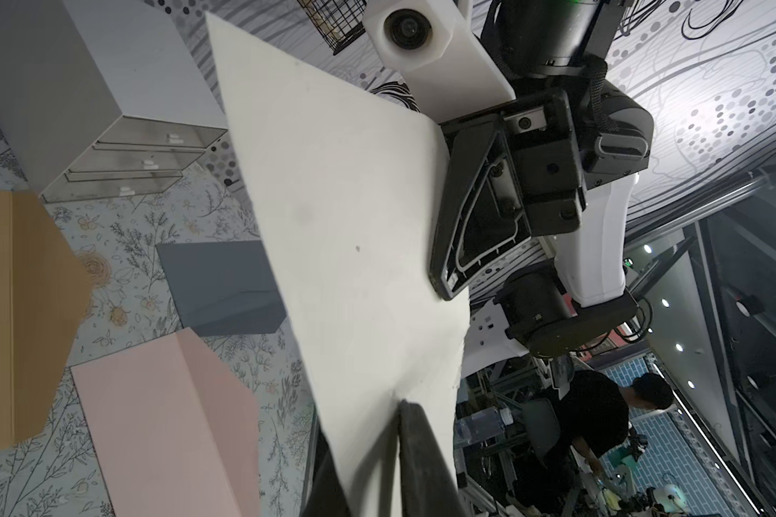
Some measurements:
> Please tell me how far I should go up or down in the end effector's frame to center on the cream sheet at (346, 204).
up: 5.0 centimetres
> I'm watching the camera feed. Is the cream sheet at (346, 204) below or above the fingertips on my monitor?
above
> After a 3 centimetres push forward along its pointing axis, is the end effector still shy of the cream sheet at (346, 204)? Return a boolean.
false
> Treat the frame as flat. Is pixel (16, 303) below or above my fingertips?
above
